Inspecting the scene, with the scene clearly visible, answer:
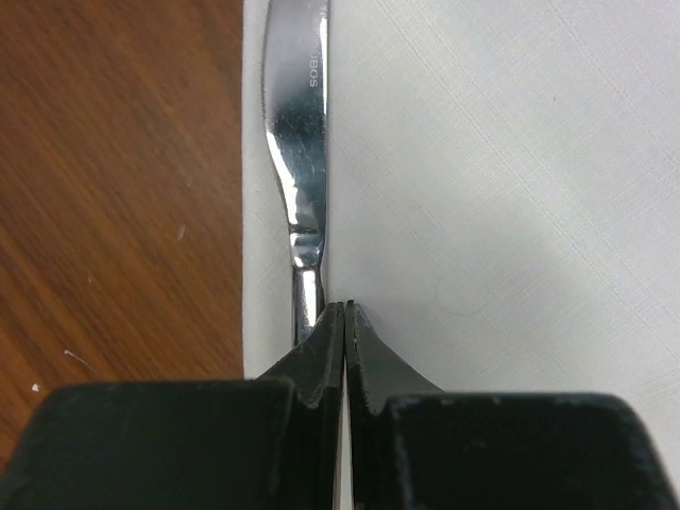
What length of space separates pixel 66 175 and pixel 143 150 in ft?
0.115

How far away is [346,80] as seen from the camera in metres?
0.134

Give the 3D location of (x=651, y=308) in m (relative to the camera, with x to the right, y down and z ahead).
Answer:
(0.101, 0.016, 0.137)

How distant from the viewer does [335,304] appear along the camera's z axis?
14.4 cm

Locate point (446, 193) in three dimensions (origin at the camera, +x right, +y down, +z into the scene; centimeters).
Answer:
(3.2, -2.2, 13.8)

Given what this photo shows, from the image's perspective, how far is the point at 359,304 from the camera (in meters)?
0.150

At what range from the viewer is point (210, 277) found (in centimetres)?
15.9

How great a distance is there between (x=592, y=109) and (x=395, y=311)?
0.294ft

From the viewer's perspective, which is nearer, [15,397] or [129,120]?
[129,120]

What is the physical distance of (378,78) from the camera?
5.23 inches

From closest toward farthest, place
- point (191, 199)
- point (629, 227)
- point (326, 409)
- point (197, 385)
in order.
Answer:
1. point (197, 385)
2. point (326, 409)
3. point (629, 227)
4. point (191, 199)

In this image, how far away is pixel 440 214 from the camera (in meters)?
0.140

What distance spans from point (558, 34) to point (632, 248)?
71mm

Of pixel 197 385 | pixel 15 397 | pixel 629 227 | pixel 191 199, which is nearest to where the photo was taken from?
pixel 197 385

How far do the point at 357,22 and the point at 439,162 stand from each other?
0.051m

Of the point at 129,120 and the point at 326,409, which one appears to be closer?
the point at 326,409

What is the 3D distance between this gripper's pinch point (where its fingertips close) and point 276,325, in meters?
0.027

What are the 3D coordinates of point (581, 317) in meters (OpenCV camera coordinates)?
(0.079, 0.019, 0.141)

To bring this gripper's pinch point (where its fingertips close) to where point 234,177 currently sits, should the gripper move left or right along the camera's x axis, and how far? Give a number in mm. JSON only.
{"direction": "left", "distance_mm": 40}

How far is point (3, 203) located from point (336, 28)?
14.8 cm

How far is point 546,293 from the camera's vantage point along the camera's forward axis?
0.462 ft

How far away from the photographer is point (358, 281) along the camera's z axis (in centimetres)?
14.8

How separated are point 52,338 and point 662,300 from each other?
234 millimetres

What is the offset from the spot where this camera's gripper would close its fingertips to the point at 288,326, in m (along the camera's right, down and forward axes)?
(-0.021, 0.006, 0.006)

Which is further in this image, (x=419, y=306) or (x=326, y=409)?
(x=419, y=306)

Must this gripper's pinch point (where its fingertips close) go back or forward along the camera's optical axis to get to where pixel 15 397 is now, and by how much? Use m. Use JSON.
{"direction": "forward", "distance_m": 0.036}

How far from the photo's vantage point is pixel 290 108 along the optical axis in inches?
5.39
